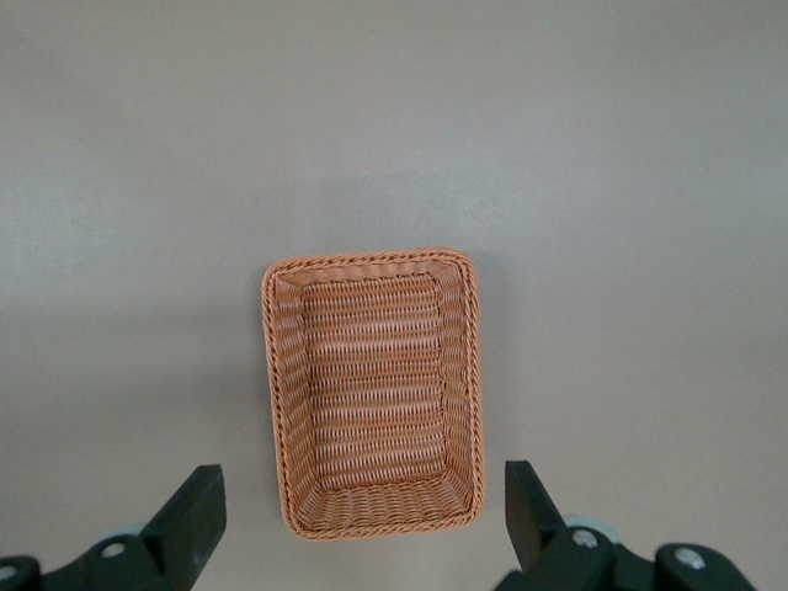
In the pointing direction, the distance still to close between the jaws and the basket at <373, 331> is 0.439 m.
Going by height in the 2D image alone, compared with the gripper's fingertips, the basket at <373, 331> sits higher.
